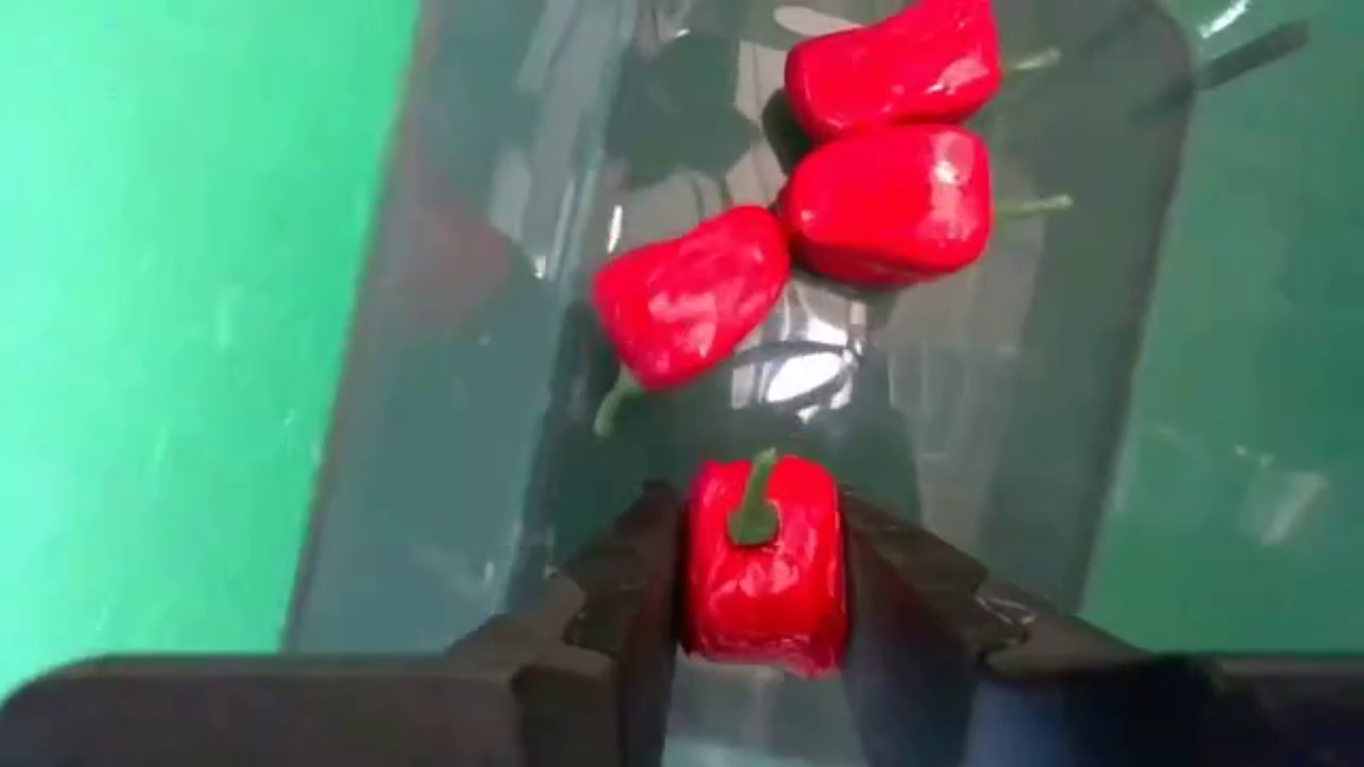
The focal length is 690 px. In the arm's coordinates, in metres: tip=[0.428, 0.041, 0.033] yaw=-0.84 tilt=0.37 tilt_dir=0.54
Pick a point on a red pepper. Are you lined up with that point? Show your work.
Red pepper: at (761, 559)
Spot straight below the gripper: (751, 510)
Offset right in the image ≈ -0.002 m
Offset up in the image ≈ -0.004 m
Image right, in the arm's axes = (cos(yaw), sin(yaw)) = (cos(-0.84), sin(-0.84)) = (0.667, -0.745)
Image up, in the arm's axes = (-sin(yaw), cos(yaw)) = (0.745, 0.667)
Move = offset right × image right + offset up × image up = -0.002 × (0.667, -0.745) + (-0.004) × (0.745, 0.667) = (-0.004, -0.001) m
Goal = tip + move = (0.428, 0.041) + (-0.004, -0.001) = (0.424, 0.040) m
Length of the move = √((-0.004)² + (-0.001)²) = 0.004 m
Lined up (within 0.02 m)? 0.004 < 0.02, so yes
